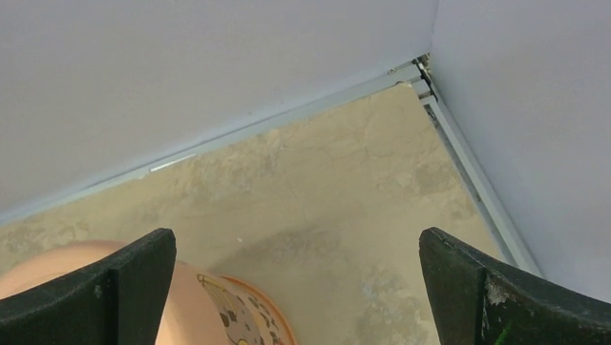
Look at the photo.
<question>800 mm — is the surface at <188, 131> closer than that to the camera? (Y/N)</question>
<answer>Y</answer>
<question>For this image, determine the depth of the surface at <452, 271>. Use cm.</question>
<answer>In this image, the depth of the surface at <452, 271> is roughly 11.9 cm.</answer>
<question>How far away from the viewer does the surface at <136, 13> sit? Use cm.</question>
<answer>The surface at <136, 13> lies at roughly 42.0 cm from the camera.</answer>
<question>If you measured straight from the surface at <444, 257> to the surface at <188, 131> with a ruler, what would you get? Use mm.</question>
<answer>The estimated distance from the surface at <188, 131> to the surface at <444, 257> is 508 mm.</answer>
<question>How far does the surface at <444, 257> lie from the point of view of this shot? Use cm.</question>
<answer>Seen from the camera, the surface at <444, 257> lies at a depth of 12.6 cm.</answer>
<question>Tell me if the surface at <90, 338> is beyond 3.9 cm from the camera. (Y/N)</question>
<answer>Y</answer>
